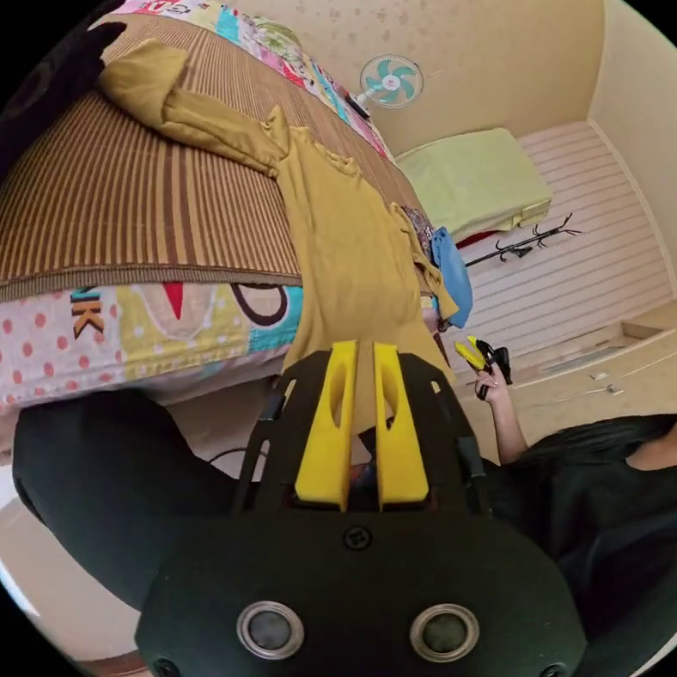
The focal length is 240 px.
<question>Verify: the point at column 220, row 319 has smaller depth from the camera than the point at column 174, row 332.</question>
<answer>No</answer>
<question>Depth reading at the point at column 210, row 235 (centimeters)?</question>
<answer>29.8</answer>
<question>How far is the point at column 420, row 247 from where the picture was taken (centimeters)?</question>
<answer>121.7</answer>
<question>Please tell me whether the point at column 331, row 318 or the point at column 445, row 209 is farther from the camera.</question>
<answer>point at column 445, row 209</answer>
<question>dist the point at column 309, row 277 to the point at column 210, row 235 (centimeters)?</question>
<answer>18.0</answer>
<question>Guess how far the point at column 309, row 277 is from the lens. (in centimeters)</question>
<answer>41.8</answer>
<question>The point at column 331, row 318 from the point at column 445, row 209, distance (centimeters)?</question>
<answer>293.8</answer>
